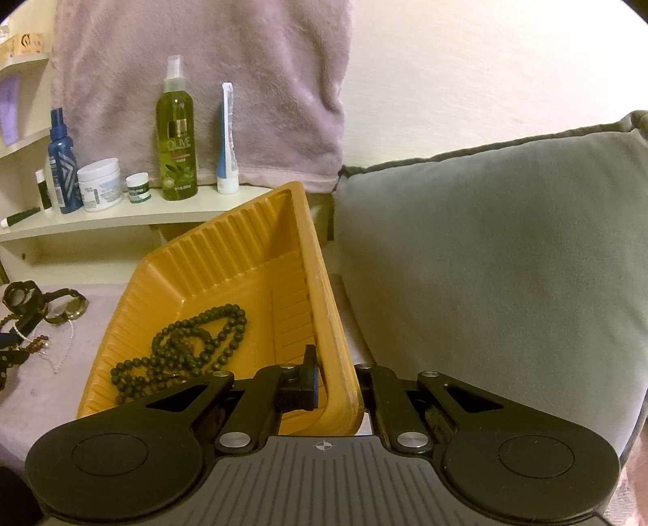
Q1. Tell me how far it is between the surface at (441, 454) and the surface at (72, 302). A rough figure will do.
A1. ~43 cm

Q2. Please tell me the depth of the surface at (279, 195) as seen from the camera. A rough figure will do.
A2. ~29 cm

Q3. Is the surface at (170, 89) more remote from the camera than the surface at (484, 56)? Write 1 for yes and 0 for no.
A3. 0

